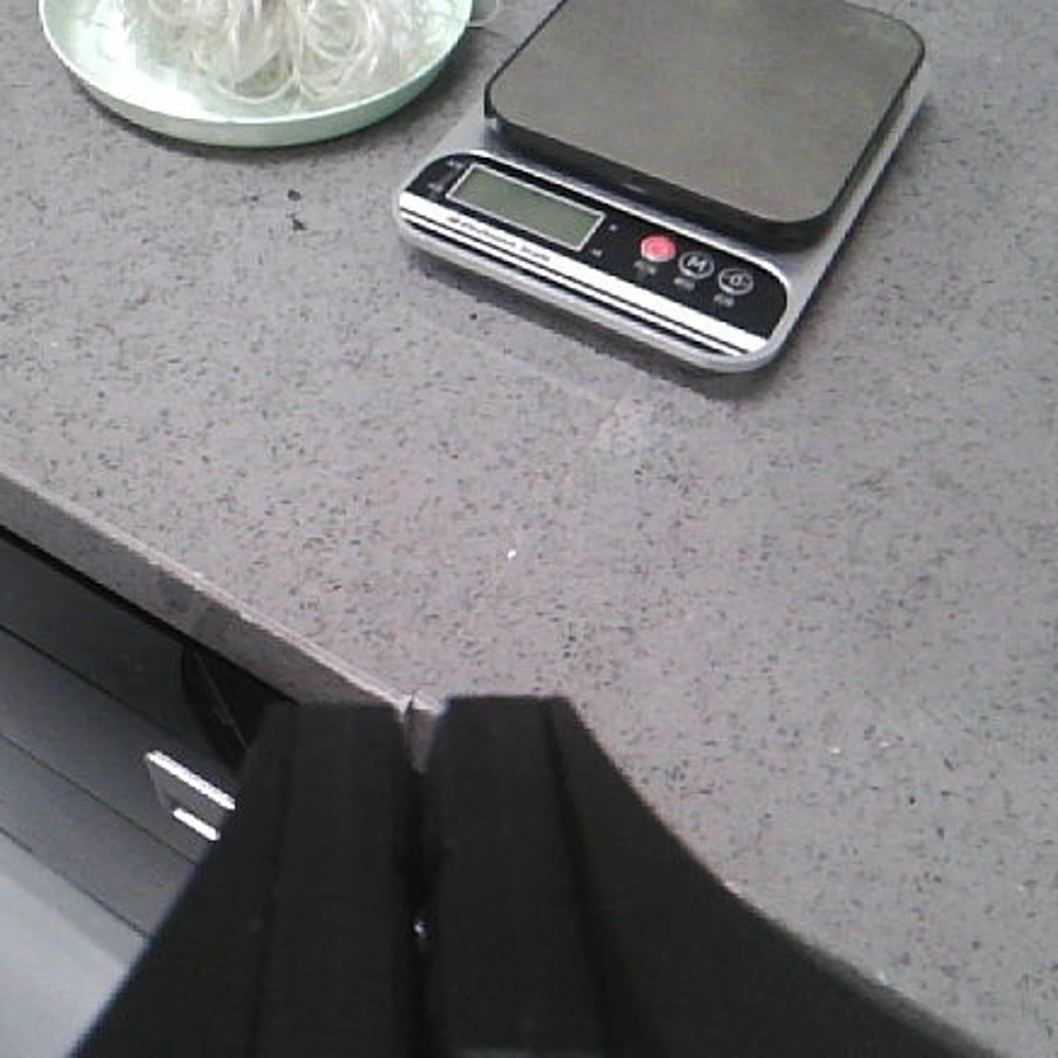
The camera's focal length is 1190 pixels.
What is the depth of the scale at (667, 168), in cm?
43.8
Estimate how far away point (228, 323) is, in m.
0.423
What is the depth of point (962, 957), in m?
0.297
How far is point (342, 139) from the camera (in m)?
0.486
